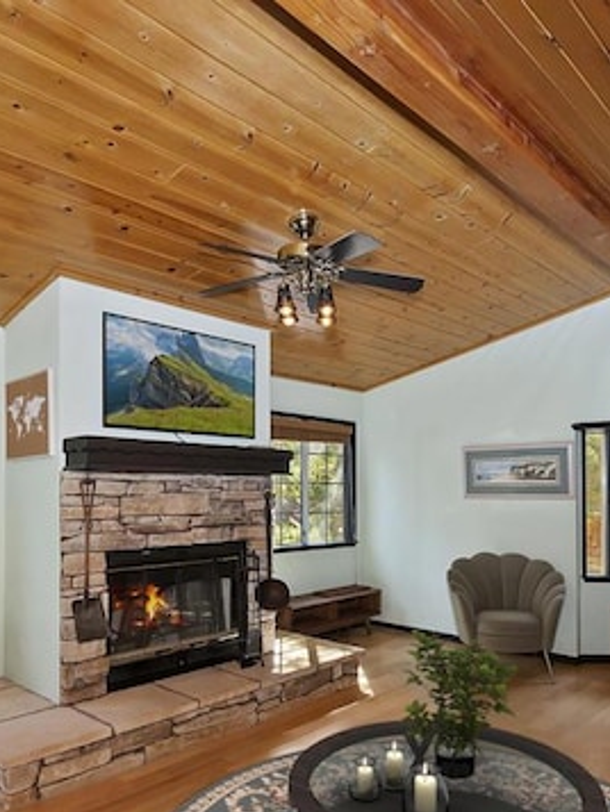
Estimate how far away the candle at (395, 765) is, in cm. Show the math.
Edges: (396, 740), (395, 790)
Actual size ~ 20.0 cm
Size in the image = sqrt((396 - 395)**2 + (790 - 740)**2) = 50 px
Focal length ~ 670 px
Distance = focal length * actual size / size in the image = 670 * 20.0 / 50 = 268.0 cm
